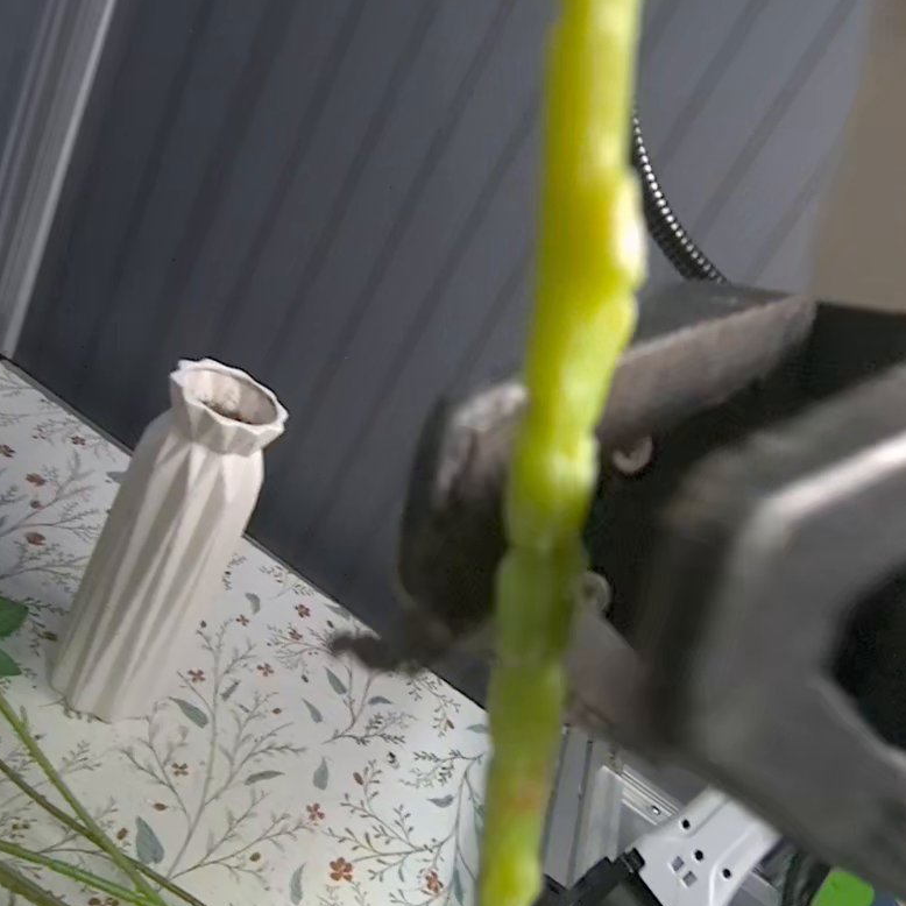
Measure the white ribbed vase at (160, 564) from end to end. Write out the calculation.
Physical span ≈ 24.9 cm
Endpoints: (96, 717), (242, 371)
Apparent span = √((242 − 96)² + (717 − 371)²) = 376 px
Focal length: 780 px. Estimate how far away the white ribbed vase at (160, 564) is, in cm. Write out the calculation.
Depth = focal length × physical span ÷ apparent span = 780 × 24.9 ÷ 376 = 51.7 cm
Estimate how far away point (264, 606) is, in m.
0.735
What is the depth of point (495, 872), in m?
0.067
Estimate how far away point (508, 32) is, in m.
0.645
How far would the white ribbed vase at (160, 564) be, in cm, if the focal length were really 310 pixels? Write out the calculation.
Depth = focal length × physical span ÷ apparent span = 310 × 24.9 ÷ 376 = 20.5 cm
